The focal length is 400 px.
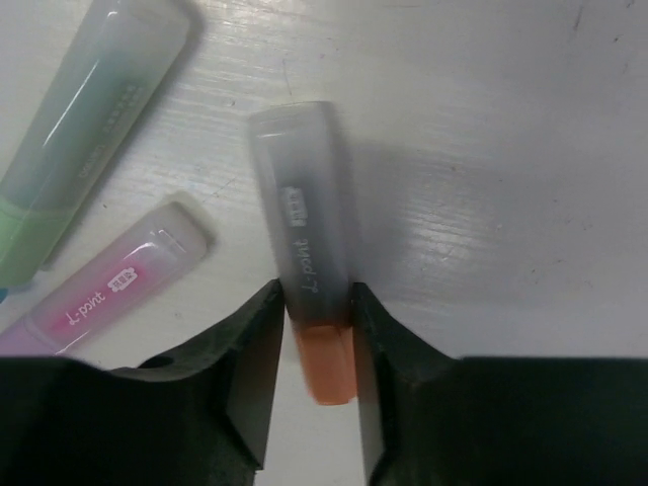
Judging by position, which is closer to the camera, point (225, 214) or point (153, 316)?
point (225, 214)

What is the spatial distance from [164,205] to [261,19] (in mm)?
68

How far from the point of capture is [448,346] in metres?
0.159

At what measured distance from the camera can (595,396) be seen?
1.25 inches

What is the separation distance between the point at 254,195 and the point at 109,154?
0.151 ft

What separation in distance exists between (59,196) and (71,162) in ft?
0.046

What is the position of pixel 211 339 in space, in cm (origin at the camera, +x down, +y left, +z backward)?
(2.2, 2.7, -8.9)

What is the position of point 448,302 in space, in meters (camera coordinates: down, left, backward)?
(0.023, -0.043, -0.148)

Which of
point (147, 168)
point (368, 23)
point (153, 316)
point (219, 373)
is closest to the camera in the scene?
point (219, 373)

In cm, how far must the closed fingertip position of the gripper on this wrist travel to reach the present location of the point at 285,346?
3.3

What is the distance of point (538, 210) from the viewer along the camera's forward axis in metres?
0.128

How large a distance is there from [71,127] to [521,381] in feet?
0.413

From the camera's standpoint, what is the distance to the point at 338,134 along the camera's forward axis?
0.120 metres

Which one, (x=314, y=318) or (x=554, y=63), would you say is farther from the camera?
(x=314, y=318)

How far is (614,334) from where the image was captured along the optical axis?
15.1 cm

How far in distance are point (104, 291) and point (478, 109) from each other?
0.451 ft

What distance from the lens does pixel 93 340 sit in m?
0.170

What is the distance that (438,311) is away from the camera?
151 mm

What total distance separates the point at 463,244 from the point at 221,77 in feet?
0.307

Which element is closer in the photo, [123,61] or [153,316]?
[123,61]

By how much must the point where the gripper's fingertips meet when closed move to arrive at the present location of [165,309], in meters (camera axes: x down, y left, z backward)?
(0.009, 0.061, -0.009)

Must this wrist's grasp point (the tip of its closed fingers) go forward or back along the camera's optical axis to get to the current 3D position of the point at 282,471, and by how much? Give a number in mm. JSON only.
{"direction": "forward", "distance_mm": 61}

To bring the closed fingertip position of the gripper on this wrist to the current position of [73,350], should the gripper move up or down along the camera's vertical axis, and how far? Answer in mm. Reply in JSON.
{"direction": "down", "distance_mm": 27}

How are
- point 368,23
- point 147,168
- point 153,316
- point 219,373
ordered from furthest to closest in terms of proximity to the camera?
1. point 153,316
2. point 147,168
3. point 368,23
4. point 219,373

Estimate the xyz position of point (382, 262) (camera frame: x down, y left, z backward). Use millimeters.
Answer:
(8, -17, -142)

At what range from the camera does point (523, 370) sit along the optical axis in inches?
1.31

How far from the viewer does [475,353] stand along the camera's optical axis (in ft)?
0.527
